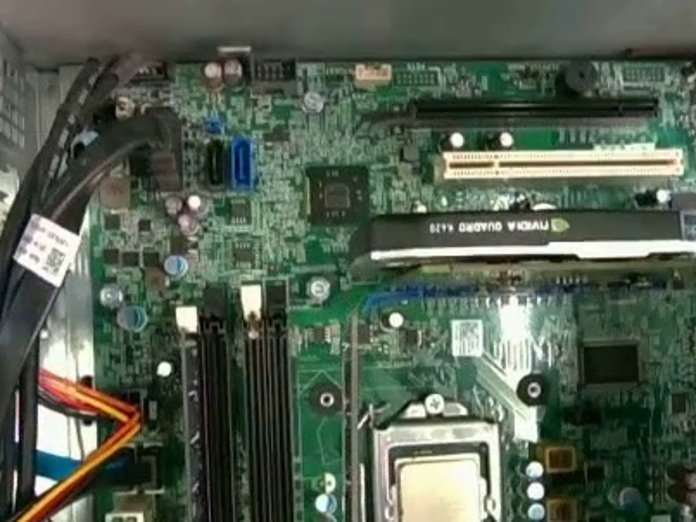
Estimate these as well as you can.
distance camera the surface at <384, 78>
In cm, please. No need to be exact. approx. 25 cm
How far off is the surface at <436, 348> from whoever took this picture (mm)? approx. 245 mm
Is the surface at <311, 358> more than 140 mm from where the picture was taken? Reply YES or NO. YES
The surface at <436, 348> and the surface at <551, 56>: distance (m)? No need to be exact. approx. 0.12 m
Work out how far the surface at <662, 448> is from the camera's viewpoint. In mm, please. approx. 252 mm
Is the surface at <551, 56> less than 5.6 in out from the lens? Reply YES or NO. NO
